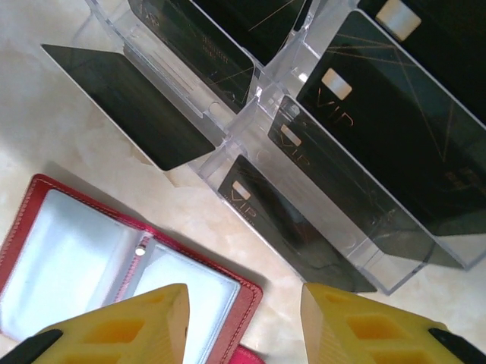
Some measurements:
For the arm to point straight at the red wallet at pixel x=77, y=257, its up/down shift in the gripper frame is 0.05 metres down.
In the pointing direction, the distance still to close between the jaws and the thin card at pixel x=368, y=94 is 0.03 metres.
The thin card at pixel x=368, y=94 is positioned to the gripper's right.
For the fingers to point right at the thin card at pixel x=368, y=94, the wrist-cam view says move up.
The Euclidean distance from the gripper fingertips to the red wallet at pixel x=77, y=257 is 0.14 metres.
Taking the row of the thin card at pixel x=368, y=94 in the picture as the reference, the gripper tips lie below it.
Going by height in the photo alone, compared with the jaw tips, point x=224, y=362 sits lower.
